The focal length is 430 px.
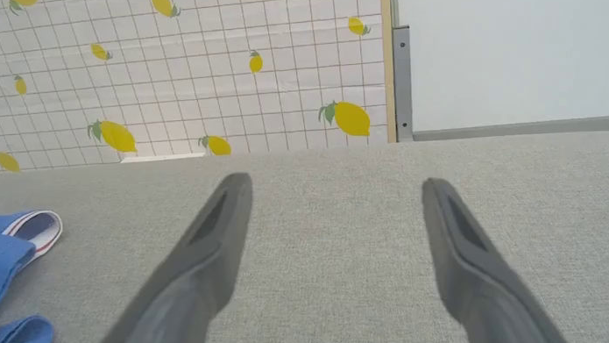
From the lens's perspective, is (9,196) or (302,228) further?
(9,196)

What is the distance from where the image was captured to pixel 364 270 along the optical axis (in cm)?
30.1

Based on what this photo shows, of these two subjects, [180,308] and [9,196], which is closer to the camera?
[180,308]

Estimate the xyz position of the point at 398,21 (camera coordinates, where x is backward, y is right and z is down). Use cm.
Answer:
(-103.0, 23.0, -36.6)

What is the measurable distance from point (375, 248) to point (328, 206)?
72 millimetres

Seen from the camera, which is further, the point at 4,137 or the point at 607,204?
the point at 4,137

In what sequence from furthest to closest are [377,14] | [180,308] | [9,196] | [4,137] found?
[4,137] > [377,14] > [9,196] > [180,308]

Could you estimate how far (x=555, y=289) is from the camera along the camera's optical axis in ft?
0.867

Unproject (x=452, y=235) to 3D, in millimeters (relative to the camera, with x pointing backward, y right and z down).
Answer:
(-86, 30, 13)

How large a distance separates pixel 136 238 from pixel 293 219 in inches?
5.26

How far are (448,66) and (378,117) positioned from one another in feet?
0.843

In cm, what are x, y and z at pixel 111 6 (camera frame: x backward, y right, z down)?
(-93.0, -41.9, -35.9)

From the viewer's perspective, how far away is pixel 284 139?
3.395 feet

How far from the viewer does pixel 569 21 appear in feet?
3.240

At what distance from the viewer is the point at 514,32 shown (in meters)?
1.016

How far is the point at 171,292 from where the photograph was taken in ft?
0.252

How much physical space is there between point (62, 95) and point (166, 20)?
33.9cm

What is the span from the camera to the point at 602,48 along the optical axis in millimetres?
1010

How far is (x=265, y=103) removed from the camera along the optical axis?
3.288ft

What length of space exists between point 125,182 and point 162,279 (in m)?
0.441

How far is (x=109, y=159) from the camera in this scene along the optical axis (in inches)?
44.15

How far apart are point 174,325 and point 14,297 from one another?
32.6 centimetres

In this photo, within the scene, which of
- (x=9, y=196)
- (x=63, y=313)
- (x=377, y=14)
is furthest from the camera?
(x=377, y=14)
